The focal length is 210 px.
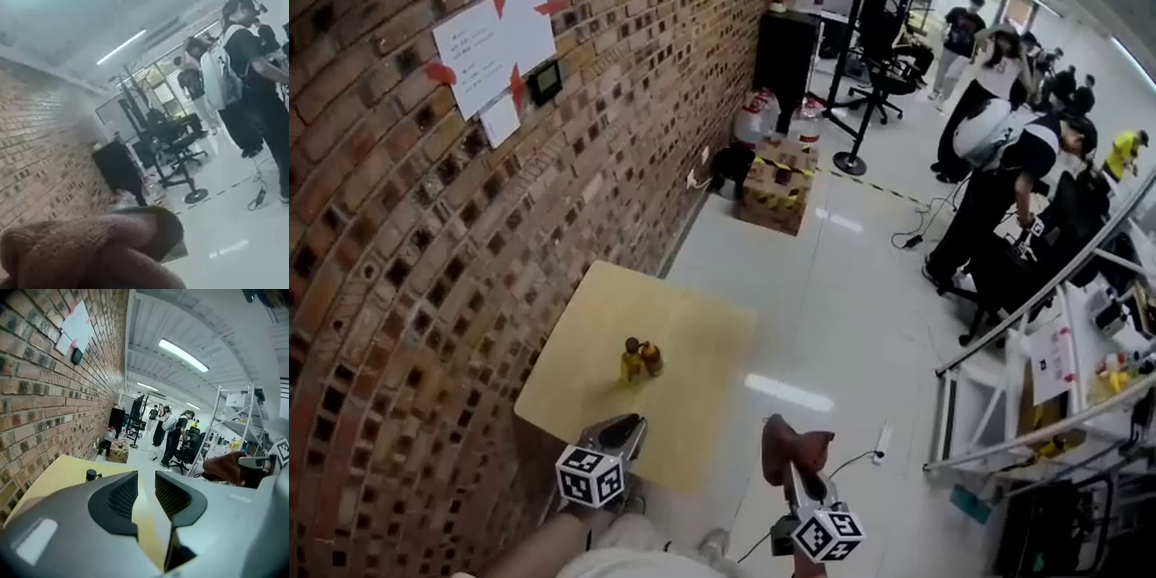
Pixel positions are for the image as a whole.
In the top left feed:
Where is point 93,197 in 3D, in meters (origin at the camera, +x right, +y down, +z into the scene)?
(-0.500, 0.540, 2.077)

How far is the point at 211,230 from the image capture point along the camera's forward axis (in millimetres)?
1888

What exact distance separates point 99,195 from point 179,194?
1110mm

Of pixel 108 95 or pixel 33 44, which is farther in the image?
pixel 108 95

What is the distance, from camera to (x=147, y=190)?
2625 millimetres

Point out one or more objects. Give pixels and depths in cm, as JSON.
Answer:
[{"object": "cloth", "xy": [81, 253], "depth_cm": 7.6}]

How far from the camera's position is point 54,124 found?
6.871 ft

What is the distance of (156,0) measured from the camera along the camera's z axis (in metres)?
3.740

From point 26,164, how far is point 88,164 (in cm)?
117.8

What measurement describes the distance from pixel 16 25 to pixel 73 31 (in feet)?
3.861

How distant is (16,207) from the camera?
98.0 centimetres

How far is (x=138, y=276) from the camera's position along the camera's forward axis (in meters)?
0.098

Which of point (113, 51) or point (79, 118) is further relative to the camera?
point (113, 51)

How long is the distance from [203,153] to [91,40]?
9.108 feet

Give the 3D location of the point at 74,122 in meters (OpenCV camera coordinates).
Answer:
(-0.912, -0.310, 2.775)

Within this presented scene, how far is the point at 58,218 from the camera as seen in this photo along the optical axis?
1330 mm

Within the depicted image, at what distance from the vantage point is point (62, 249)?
0.243 ft

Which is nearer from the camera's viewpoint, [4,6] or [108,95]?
[4,6]
